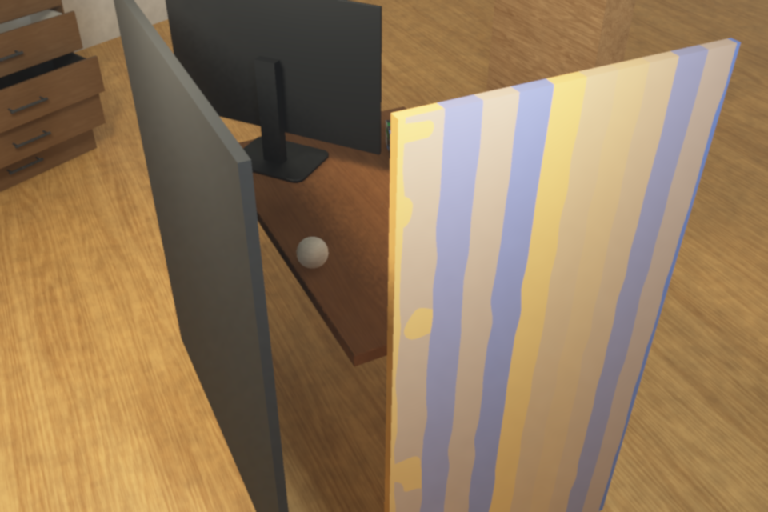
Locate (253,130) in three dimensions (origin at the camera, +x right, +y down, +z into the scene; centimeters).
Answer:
(-58.4, -55.9, 345.7)

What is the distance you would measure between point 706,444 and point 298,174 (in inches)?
50.83

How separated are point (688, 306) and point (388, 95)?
72.24 inches

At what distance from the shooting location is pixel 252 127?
3.482 meters

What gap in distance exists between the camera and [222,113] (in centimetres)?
199.7

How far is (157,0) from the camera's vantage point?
4453 millimetres

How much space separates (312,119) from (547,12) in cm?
147.7

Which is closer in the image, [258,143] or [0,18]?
[258,143]

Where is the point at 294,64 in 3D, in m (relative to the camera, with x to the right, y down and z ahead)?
(-0.211, -0.449, 1.816)

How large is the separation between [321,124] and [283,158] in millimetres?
152

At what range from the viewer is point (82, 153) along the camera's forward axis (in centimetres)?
325.7

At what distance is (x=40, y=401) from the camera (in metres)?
2.164

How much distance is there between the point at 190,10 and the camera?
186.0 centimetres

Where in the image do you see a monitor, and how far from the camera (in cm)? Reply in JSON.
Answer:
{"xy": [286, 74], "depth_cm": 184.0}

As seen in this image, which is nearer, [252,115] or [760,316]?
[252,115]

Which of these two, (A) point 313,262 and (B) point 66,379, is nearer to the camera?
(A) point 313,262

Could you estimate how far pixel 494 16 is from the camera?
3.287m

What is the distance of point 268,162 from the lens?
1.978 metres
